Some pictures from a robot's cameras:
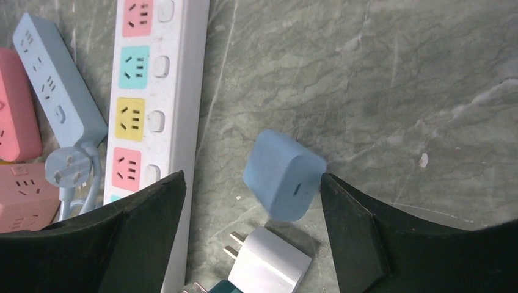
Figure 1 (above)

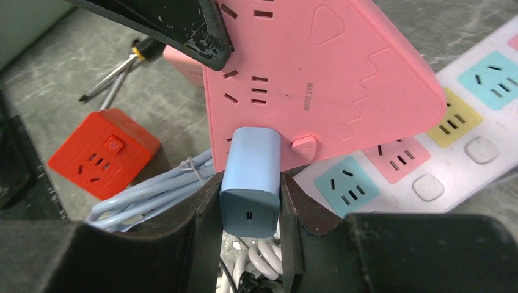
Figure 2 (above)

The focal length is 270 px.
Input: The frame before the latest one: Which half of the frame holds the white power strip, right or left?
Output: Left
